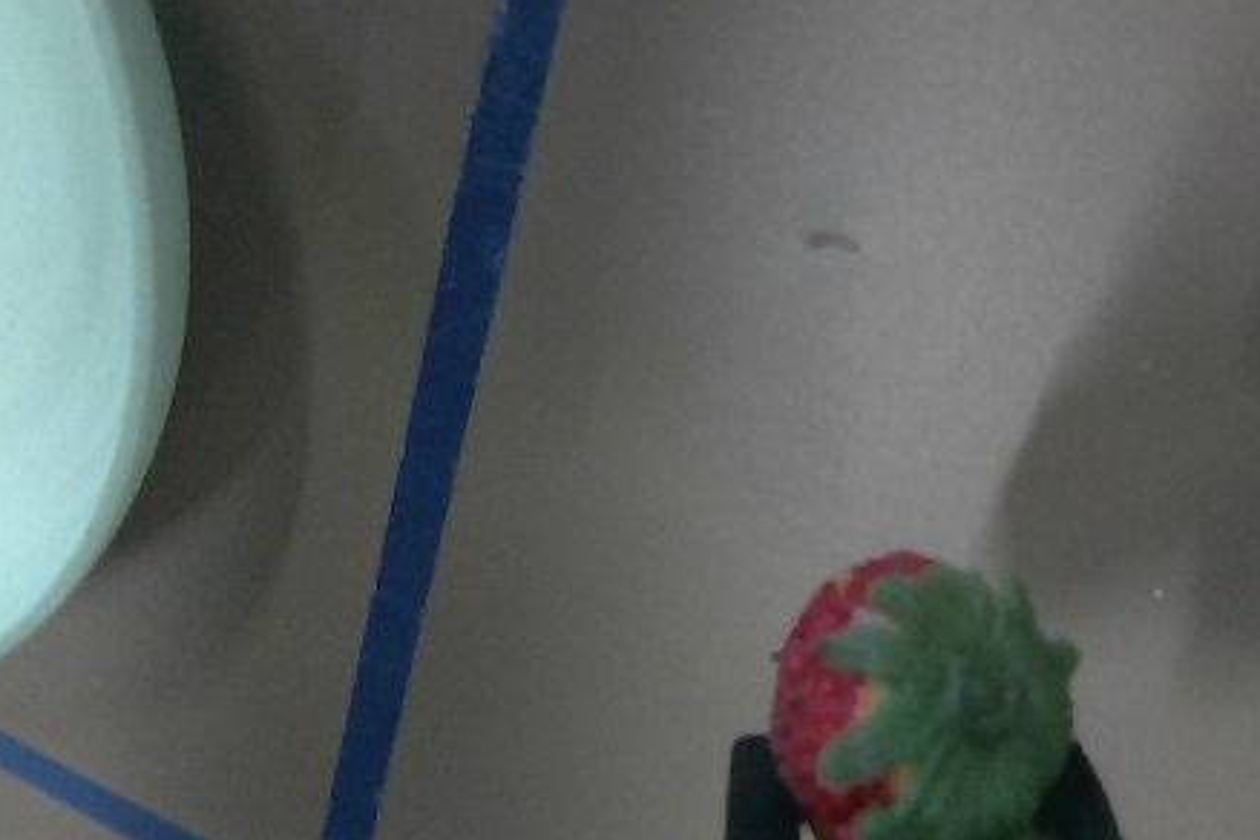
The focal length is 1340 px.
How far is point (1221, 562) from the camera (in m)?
0.173
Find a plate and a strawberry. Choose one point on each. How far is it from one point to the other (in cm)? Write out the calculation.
Plate: pixel (33, 148), depth ≈ 20.2 cm
Strawberry: pixel (921, 711), depth ≈ 13.4 cm
Difference across the image ≈ 14.5 cm
Depth difference = 20.2 − 13.4 = 6.8 cm
Straight-line distance = √(difference across the image² + depth difference²) = √(14.5² + 6.8²) = 16.0 cm
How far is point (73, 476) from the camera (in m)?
0.206
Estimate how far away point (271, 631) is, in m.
0.227
